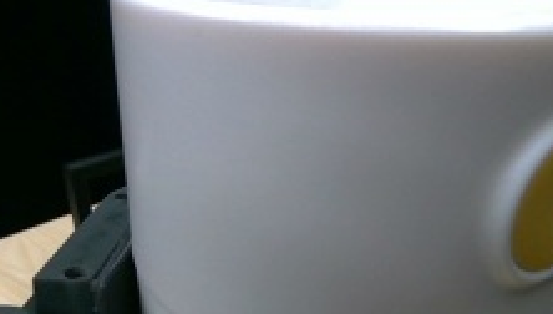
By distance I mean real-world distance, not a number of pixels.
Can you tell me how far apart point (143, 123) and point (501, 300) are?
4.2cm

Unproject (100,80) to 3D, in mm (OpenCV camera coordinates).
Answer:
(-433, -187, 1348)

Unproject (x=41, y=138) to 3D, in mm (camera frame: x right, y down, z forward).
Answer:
(-539, -42, 1244)

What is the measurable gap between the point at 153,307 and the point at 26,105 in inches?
49.75

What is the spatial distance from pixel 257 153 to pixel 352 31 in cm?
1.4

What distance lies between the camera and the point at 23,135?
1211 millimetres

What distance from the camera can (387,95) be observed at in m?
0.04

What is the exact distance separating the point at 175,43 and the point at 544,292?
0.158ft

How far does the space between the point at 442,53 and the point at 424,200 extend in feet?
0.04

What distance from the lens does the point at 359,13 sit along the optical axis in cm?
4.4

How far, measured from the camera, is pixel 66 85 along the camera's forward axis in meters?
1.27

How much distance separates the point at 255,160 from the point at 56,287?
0.04m

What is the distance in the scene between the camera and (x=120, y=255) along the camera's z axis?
0.07 meters

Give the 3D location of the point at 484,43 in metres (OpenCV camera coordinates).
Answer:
(0.017, -0.009, 0.043)

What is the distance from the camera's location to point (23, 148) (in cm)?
121.7

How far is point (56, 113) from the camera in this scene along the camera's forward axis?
1263 mm

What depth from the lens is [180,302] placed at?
62 mm

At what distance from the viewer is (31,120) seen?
48.02 inches
